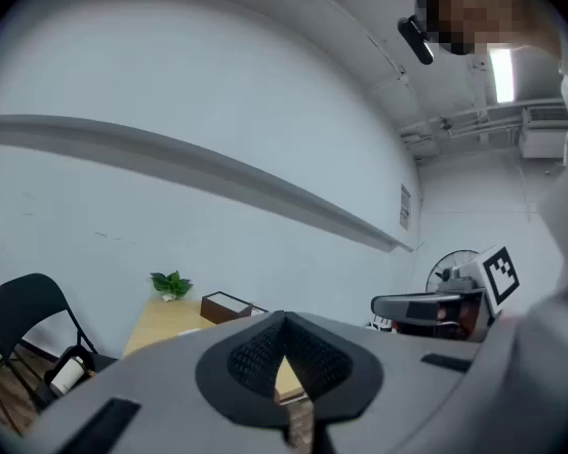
Question: Which one's further back, the table at <161, 321> or the spot at <189, 318>? Format: JSON
Answer: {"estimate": "spot at <189, 318>"}

Question: The spot at <301, 293> nearer to the lens than the spot at <306, 347>? Format: JSON
Answer: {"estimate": false}

Question: What is the distance between the spot at <306, 347> and the table at <161, 321>, measured point to point? Measure in mm. Format: JSON
Answer: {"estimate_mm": 708}

